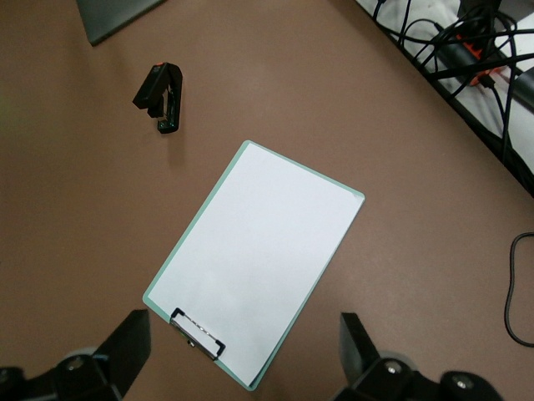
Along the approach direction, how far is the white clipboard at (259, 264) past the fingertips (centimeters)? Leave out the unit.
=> 30
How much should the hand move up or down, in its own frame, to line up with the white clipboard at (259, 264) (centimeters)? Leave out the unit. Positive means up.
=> -7
